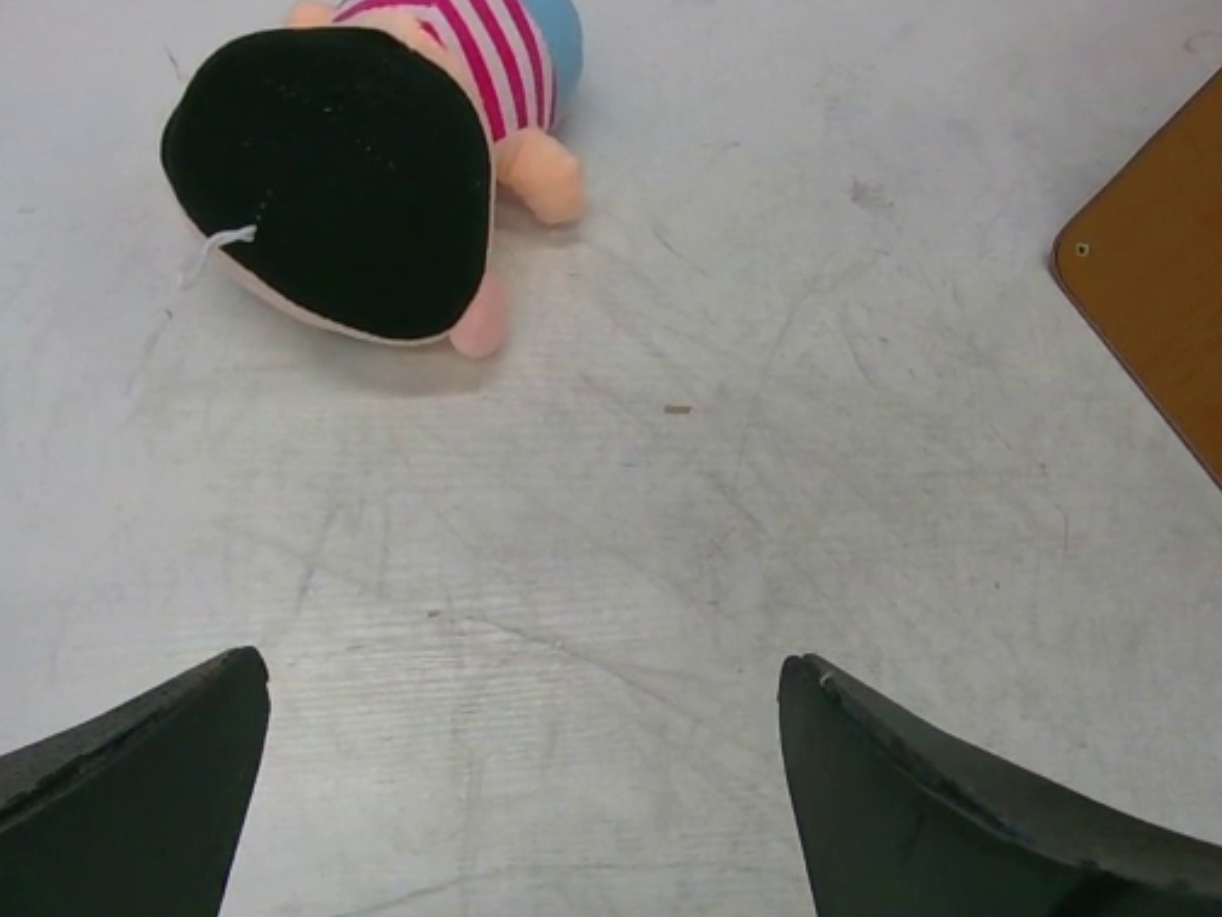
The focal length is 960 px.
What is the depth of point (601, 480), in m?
0.362
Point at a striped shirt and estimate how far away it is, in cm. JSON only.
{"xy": [475, 18], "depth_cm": 32.3}
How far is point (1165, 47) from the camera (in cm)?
42.6
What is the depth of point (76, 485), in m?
0.349
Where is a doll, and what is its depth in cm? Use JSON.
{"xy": [339, 146], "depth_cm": 28.6}
